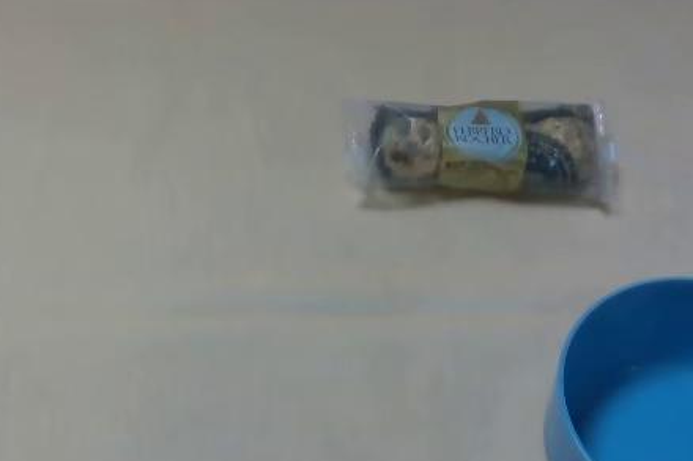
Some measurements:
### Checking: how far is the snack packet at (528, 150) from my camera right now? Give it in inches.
Approx. 17.0 in

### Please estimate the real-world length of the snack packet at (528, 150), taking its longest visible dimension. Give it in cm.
Approx. 12.9 cm

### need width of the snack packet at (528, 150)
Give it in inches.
Approx. 1.6 in

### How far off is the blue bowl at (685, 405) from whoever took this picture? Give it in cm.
Approx. 39.6 cm

